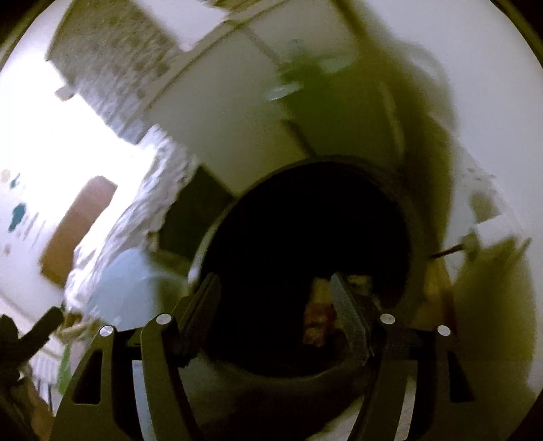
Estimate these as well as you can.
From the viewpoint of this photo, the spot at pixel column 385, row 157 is 35.5 centimetres away.
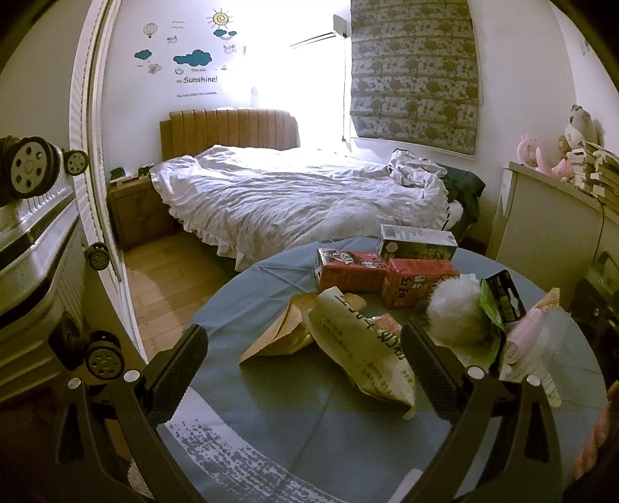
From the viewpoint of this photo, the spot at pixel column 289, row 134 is 250.6 centimetres away.
